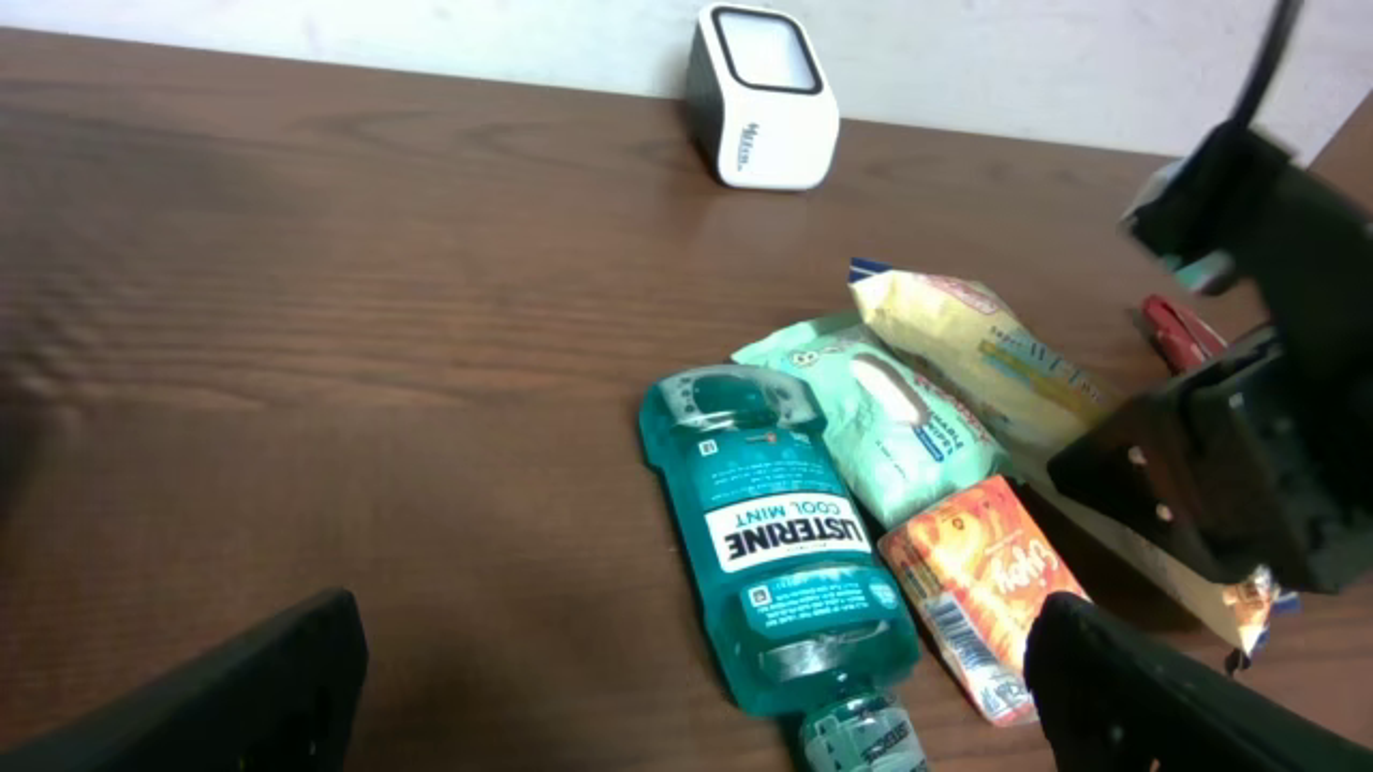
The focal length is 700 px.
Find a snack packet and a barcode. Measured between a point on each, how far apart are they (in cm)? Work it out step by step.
Snack packet: at (979, 569), depth ≈ 23.8 cm
Barcode: at (955, 631), depth ≈ 23.9 cm
Offset across the image ≈ 2.3 cm
Depth offset = 23.9 − 23.8 = 0.1 cm
Distance = √(offset across the image² + depth offset²) = √(2.3² + 0.1²) = 2.3 cm
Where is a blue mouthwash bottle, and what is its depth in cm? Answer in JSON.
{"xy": [807, 618], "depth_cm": 21.2}
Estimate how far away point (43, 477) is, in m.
0.232
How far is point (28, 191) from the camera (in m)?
0.333
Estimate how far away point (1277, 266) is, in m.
0.197
